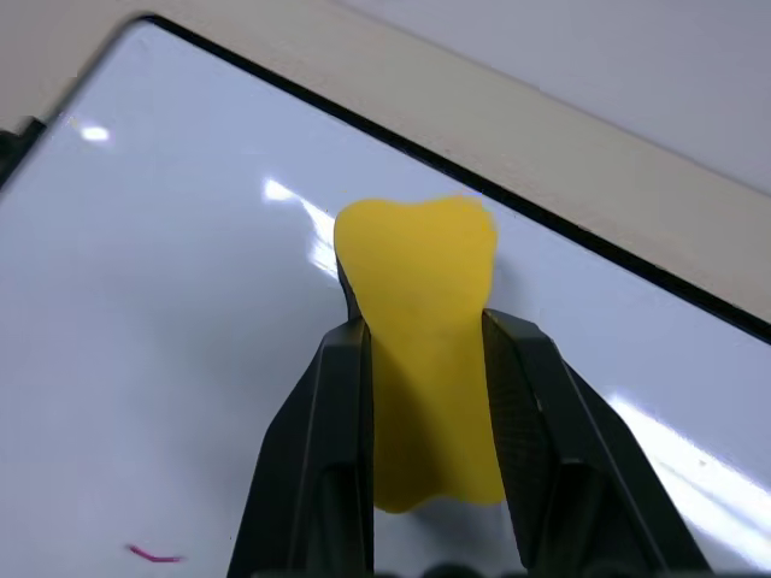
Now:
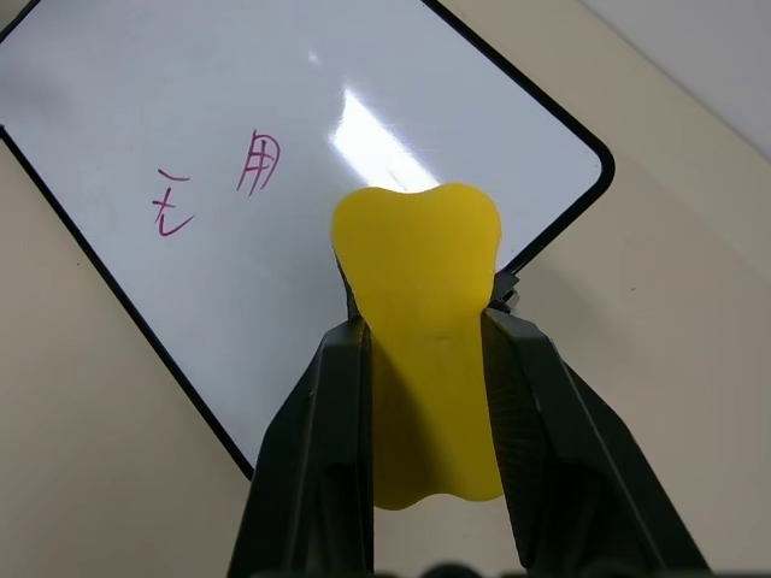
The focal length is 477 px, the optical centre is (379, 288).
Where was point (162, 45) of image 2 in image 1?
[129, 331]
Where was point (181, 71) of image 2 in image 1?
[164, 367]
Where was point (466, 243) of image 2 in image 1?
moved
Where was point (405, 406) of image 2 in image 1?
moved
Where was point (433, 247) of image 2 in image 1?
moved
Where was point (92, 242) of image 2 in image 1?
out of view
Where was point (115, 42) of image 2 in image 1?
[60, 337]
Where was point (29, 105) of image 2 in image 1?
out of view
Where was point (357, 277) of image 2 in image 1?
moved
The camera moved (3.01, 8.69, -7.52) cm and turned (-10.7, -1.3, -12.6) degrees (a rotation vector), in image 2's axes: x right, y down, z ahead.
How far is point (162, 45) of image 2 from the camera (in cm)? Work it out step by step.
In image 1: (129, 331)
Lens distortion: small
Without the rotation = (129, 331) rotated by (10.7, 1.3, 12.6) degrees = (146, 188)
Parallax in y = 188 - 45 = 143 px
Pixels from centre = 188 - 288 = -100 px
Depth = (focal length * move down - pixels from centre * move ahead) / parallax = (477 * 8.69 - (-100) * (-7.52)) / 143 = (4145.13 - 752) / 143 = 3393.13 / 143 = 23.7 cm
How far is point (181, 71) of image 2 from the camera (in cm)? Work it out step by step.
In image 1: (164, 367)
Lens distortion: small
Without the rotation = (164, 367) rotated by (10.7, 1.3, 12.6) degrees = (176, 231)
Parallax in y = 231 - 71 = 160 px
Pixels from centre = 231 - 288 = -57 px
Depth = (focal length * move down - pixels from centre * move ahead) / parallax = (477 * 8.69 - (-57) * (-7.52)) / 160 = (4145.13 - 428.64) / 160 = 3716.49 / 160 = 23.2 cm
